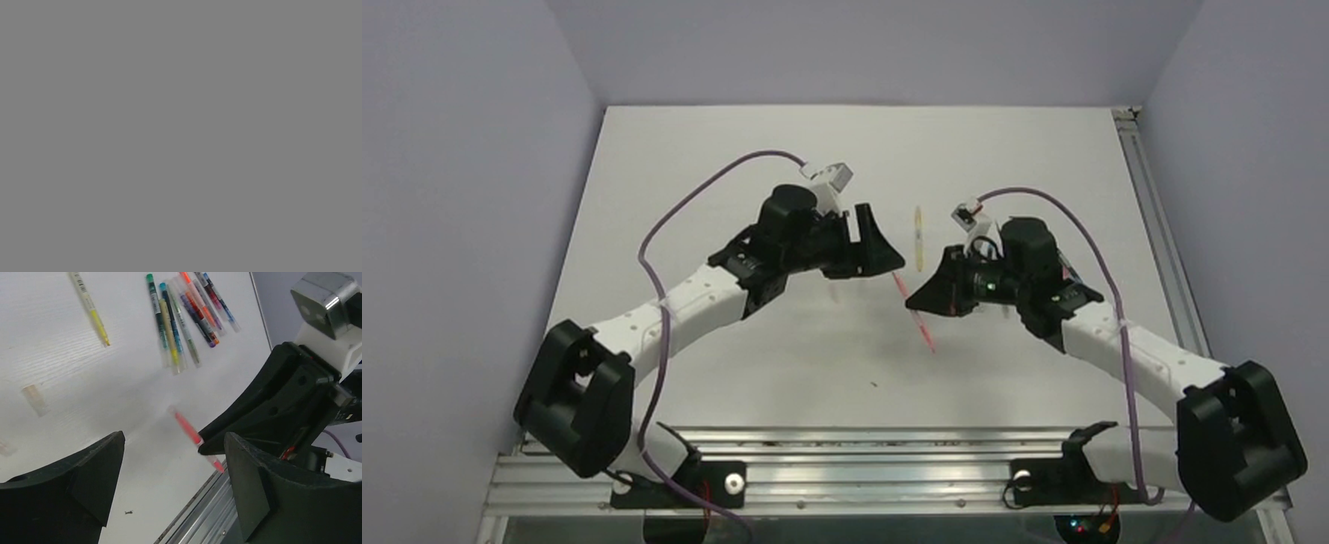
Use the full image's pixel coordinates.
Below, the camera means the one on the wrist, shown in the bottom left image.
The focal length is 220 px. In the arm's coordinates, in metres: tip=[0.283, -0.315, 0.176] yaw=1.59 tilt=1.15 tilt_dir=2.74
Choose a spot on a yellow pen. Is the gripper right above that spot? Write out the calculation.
Yellow pen: pixel (91, 309)
Going straight down, the gripper lands at: (88, 433)
Gap right in the image ≈ -0.006 m
Gap up in the image ≈ 0.154 m
Image right, in the arm's axes = (cos(yaw), sin(yaw)) = (cos(1.59), sin(1.59)) = (-0.019, 1.000)
Image up, in the arm's axes = (-sin(yaw), cos(yaw)) = (-1.000, -0.019)
Move = gap right × image right + gap up × image up = -0.006 × (-0.019, 1.000) + 0.154 × (-1.000, -0.019) = (-0.154, -0.009) m
New position = tip + move = (0.283, -0.315) + (-0.154, -0.009) = (0.129, -0.324) m
Distance to move = √((-0.154)² + (-0.009)²) = 0.154 m
Lined up (within 0.02 m)? 0.154 ≥ 0.02, so no
